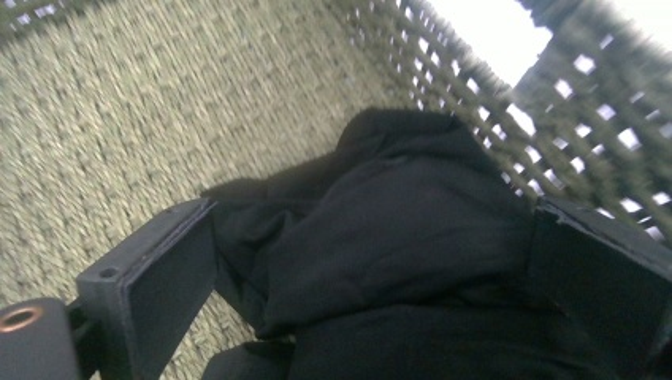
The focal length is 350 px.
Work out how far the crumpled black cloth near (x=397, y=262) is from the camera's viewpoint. About 0.119 m
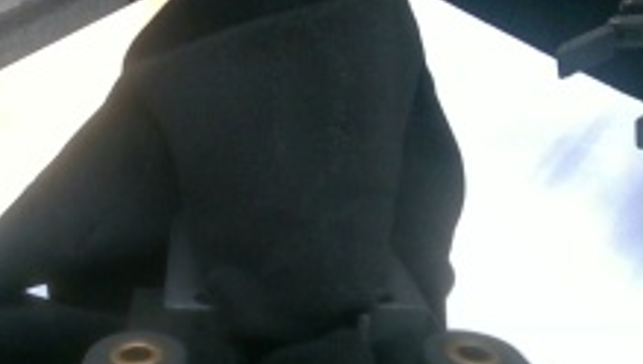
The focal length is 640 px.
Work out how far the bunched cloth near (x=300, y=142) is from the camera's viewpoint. About 0.094 m
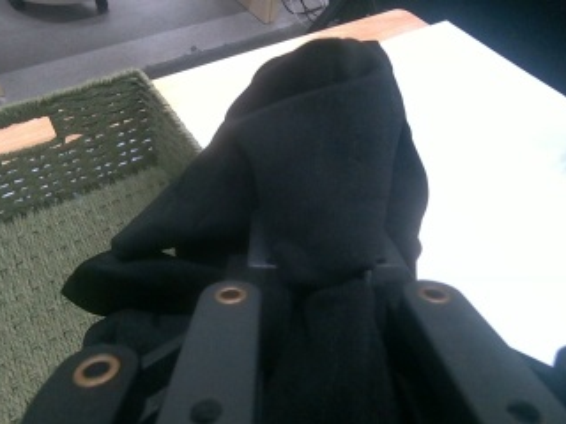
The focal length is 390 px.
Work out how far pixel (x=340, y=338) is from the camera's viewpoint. About 0.075 m
